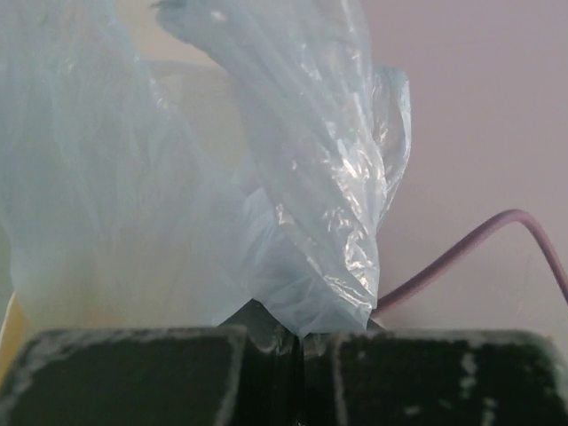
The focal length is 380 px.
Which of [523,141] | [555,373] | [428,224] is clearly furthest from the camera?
[428,224]

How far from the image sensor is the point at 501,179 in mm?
590

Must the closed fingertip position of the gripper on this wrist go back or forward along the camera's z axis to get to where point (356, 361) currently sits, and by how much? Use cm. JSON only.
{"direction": "back", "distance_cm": 11.8}

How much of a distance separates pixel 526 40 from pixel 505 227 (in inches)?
11.22

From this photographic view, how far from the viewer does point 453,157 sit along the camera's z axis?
62.7 centimetres

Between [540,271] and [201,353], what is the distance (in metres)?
0.71

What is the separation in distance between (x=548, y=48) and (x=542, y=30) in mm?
25

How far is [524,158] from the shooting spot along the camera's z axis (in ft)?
1.84

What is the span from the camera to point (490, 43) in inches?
21.40

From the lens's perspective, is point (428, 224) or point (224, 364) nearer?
point (224, 364)

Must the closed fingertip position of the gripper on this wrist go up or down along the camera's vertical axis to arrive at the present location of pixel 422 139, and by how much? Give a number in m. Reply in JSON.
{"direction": "up", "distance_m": 0.146}

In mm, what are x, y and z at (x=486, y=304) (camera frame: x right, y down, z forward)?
(369, 167, 669)

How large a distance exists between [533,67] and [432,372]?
2.087 ft

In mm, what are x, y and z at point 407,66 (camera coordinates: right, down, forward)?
(209, -247, 630)

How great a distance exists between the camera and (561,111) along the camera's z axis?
513mm

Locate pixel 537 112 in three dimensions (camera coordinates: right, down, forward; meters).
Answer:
(0.369, -0.147, 0.532)

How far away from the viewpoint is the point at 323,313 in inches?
3.39

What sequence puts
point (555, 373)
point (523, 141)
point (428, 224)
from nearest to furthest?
point (555, 373) < point (523, 141) < point (428, 224)

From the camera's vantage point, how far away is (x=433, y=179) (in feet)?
2.17

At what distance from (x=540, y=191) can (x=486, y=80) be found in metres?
0.19

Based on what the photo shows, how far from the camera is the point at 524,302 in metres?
0.62

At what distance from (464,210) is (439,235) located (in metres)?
0.07

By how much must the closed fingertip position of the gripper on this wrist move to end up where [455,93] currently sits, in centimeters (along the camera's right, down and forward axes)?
(26.8, -21.0, 44.5)

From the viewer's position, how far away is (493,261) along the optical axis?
0.64m

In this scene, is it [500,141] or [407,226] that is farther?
[407,226]

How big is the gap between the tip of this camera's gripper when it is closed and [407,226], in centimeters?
61.9

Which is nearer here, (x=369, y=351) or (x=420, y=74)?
(x=369, y=351)
